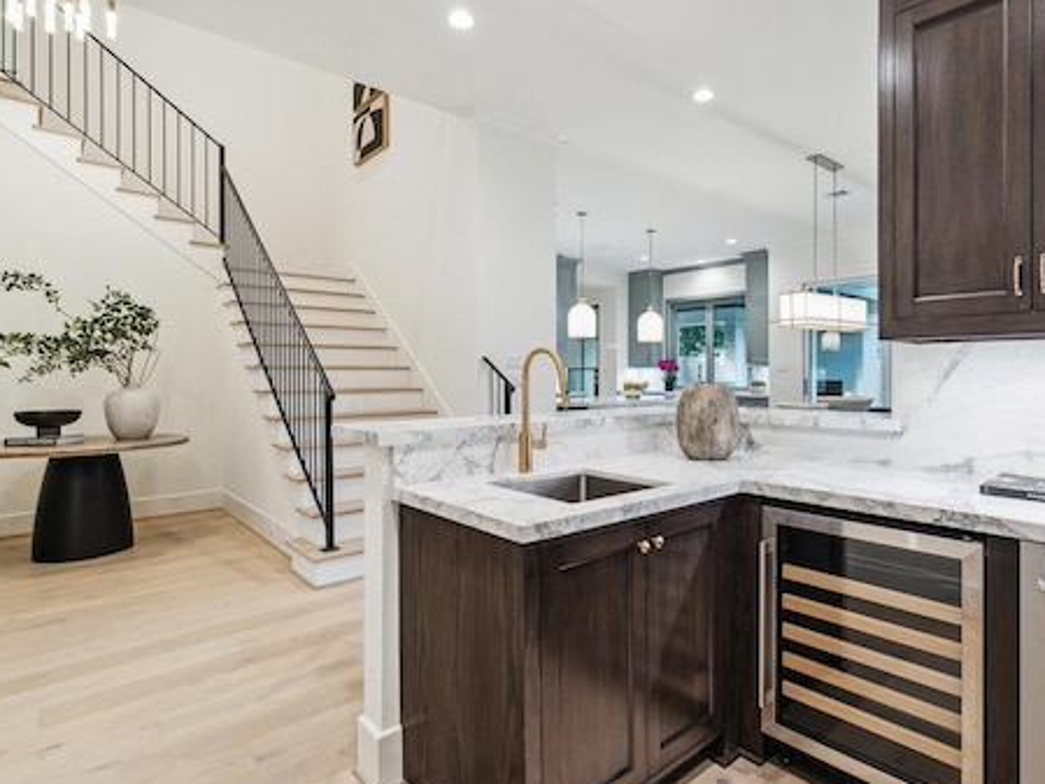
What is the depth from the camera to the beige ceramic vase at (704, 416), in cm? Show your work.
Opposite edges: (708, 381), (708, 461)
Real size across the line of sight ≈ 31.1 cm
Size in pixels = 461 - 381 = 80 px
Focal length ≈ 620 px
Depth = focal length × real size / size in pixels = 620 × 31.1 / 80 = 241.0 cm
